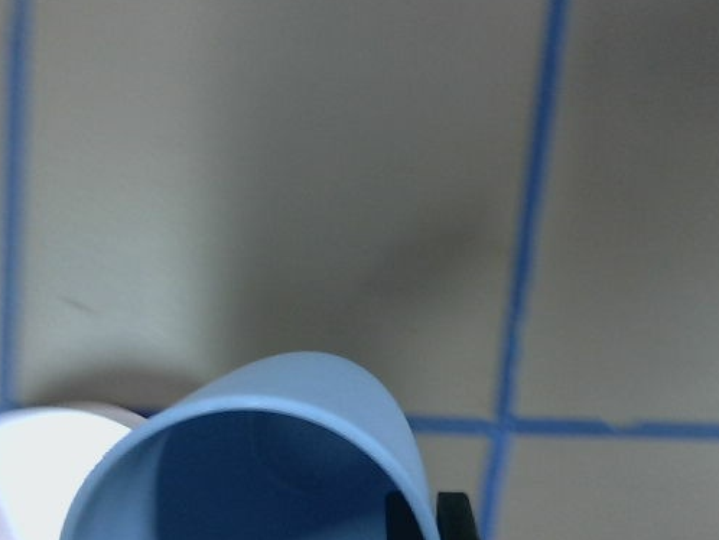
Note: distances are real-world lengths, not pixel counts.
The estimated distance from the spot at (347, 513) to the spot at (9, 288) is 8 inches.
The vector from the spot at (65, 464) to the spot at (370, 257) has a length of 7 inches.
In the real scene, the spot at (33, 212) and the spot at (264, 303) are separated by 5 inches, point to point.
Of the spot at (370, 257) and the spot at (347, 513), the one with the larger depth is the spot at (370, 257).
